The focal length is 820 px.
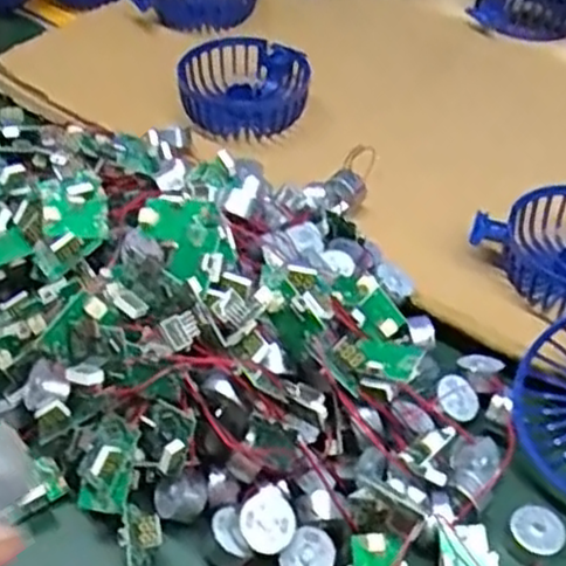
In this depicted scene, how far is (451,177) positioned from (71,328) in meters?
0.29

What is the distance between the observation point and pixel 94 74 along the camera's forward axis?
0.67m

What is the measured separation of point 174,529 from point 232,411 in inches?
2.62

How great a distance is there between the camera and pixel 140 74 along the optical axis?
683mm

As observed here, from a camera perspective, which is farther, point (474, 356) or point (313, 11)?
point (313, 11)

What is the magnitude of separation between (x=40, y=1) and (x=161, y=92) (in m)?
0.14

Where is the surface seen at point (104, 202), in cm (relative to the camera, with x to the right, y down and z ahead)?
(-8.9, -4.0, 40.8)

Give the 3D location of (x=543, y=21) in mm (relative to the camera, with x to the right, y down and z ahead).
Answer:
(215, -216, 684)

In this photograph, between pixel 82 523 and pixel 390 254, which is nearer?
pixel 82 523

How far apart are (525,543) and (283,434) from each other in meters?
0.12

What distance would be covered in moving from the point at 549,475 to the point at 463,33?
39.7cm

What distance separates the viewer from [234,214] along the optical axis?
1.364ft

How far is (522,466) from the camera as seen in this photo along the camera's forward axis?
38.6 centimetres

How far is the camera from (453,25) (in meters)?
0.66

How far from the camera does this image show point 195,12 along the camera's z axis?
66.1 centimetres

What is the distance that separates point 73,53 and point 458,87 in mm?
303

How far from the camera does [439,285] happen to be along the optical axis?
466mm

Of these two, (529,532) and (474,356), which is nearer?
(529,532)

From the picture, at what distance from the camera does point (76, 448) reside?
34.2cm

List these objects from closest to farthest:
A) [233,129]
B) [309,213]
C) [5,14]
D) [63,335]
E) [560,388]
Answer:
[63,335]
[560,388]
[309,213]
[233,129]
[5,14]

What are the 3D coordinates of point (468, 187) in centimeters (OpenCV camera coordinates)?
(11.8, -6.1, 52.4)

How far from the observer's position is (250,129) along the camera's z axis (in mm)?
549

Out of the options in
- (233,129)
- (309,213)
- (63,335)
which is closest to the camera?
(63,335)
